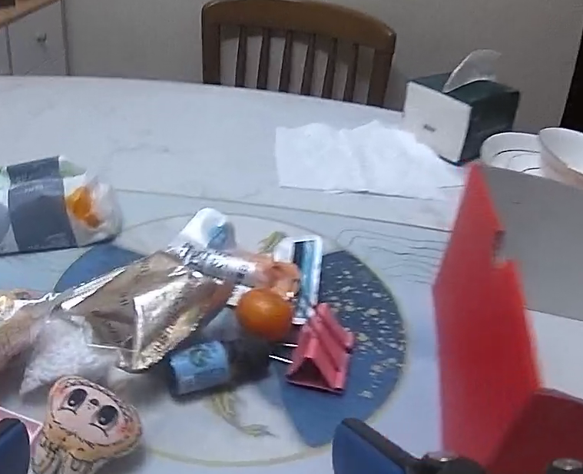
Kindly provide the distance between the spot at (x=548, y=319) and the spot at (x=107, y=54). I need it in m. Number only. 1.266
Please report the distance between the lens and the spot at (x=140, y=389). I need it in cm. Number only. 31.2
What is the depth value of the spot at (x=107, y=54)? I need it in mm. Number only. 1358
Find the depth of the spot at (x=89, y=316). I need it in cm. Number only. 32.1
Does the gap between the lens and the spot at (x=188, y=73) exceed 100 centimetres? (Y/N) Y
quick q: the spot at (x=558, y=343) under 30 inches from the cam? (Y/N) Y
